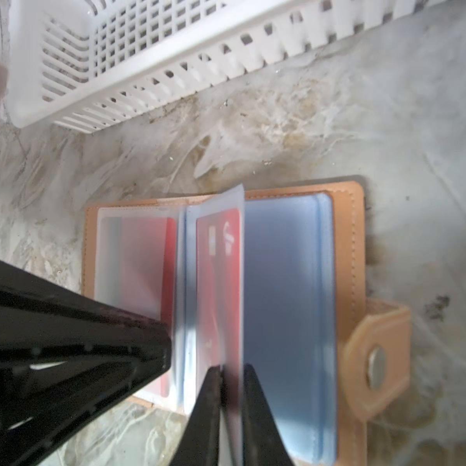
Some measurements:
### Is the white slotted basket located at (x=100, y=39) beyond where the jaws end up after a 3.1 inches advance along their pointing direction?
yes

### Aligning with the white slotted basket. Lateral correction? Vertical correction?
3.6 inches to the left, 4.7 inches up

